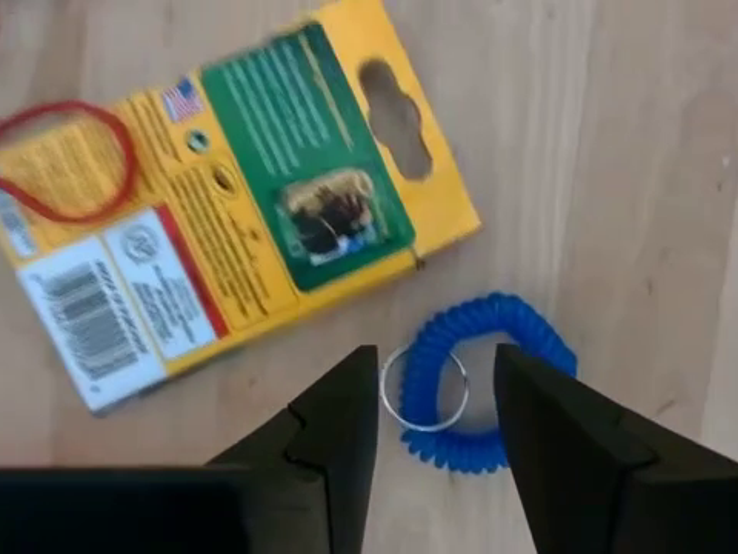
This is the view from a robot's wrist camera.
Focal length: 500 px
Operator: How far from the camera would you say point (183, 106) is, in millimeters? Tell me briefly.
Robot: It's roughly 127 mm from the lens.
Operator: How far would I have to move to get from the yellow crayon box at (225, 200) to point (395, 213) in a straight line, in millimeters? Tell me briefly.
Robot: About 44 mm.
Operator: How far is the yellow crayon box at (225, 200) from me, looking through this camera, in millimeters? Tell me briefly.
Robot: 128 mm.
